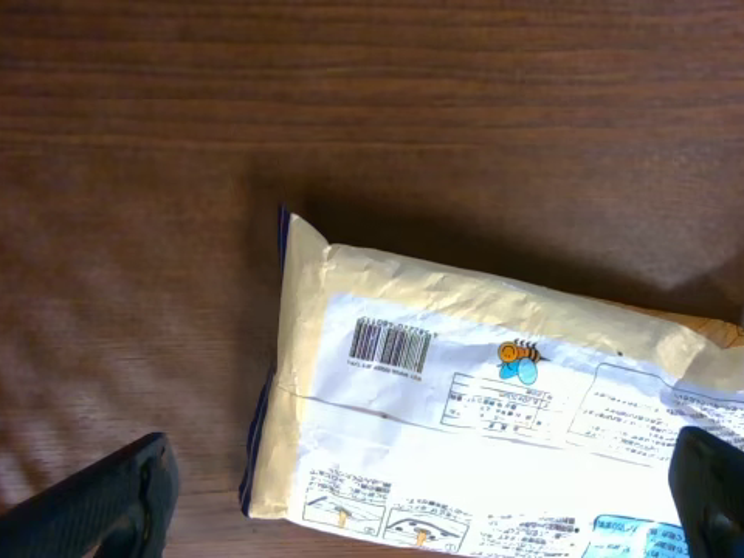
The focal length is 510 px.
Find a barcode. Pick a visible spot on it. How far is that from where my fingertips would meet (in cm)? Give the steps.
Where the fingertips would meet: at (423, 458), depth ≈ 9.5 cm
Barcode: at (389, 343), depth ≈ 16.6 cm
Ahead = object depth − fingertip depth = 16.6 − 9.5 = 7.1 cm
Right of the fingertips ≈ -1.2 cm
Down from the fingertips ≈ -1.3 cm
Distance = √(ahead² + right² + down²) = √(7.1² + (-1.2)² + (-1.3)²) = 7.3 cm
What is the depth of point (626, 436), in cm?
17.9
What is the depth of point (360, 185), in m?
0.183
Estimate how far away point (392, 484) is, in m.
0.183
